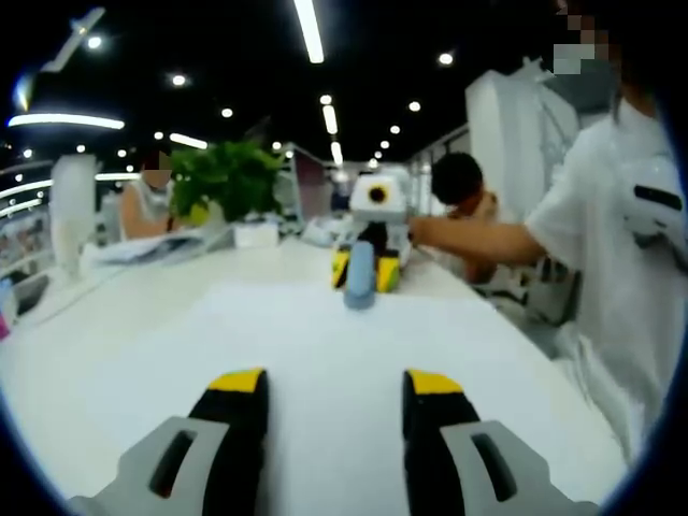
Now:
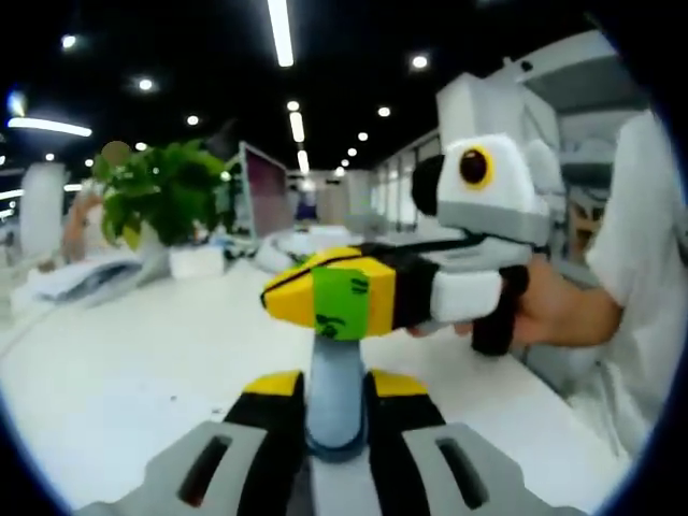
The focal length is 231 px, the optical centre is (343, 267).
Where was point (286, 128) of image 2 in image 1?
[320, 121]
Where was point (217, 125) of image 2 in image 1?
[254, 119]
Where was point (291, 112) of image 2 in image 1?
[324, 105]
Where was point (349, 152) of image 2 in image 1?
[382, 144]
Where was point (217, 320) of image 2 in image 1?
[282, 267]
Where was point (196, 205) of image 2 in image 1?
[257, 191]
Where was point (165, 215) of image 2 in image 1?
[232, 197]
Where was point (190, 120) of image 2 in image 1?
[225, 113]
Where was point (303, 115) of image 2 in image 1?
[335, 108]
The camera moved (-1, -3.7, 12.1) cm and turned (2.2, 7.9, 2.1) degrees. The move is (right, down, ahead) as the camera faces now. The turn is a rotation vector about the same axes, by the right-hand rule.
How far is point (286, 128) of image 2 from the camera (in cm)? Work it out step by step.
Same point in image 1: (320, 121)
Lens distortion: too large to triangulate
Depth ≈ 416.7 cm
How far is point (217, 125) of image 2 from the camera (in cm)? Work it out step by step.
Same point in image 1: (254, 119)
Lens distortion: too large to triangulate
Depth ≈ 337.2 cm
